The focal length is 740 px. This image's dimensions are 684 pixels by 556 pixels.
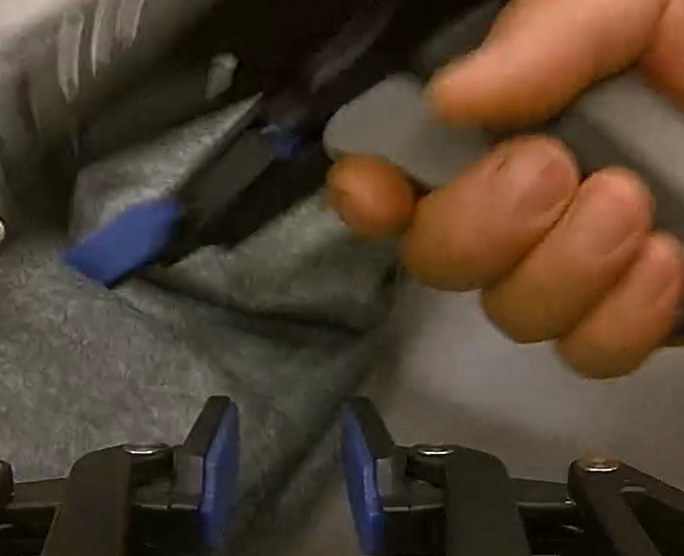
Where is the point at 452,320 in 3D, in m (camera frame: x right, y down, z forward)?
(0.044, 0.017, 0.291)

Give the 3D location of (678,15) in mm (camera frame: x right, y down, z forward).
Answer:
(70, -53, 134)

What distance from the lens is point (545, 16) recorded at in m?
0.131

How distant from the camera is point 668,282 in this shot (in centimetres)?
14.1

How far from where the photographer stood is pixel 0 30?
48.0 centimetres

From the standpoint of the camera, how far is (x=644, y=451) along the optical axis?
248mm

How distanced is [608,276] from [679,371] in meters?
0.164

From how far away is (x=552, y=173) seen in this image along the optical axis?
137 millimetres

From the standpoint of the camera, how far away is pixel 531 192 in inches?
5.40

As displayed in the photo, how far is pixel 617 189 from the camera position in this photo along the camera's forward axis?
137mm

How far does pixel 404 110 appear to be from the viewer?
151 mm

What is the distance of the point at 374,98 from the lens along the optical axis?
0.153m

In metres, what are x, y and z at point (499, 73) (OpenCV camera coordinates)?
(0.029, -0.037, 0.131)
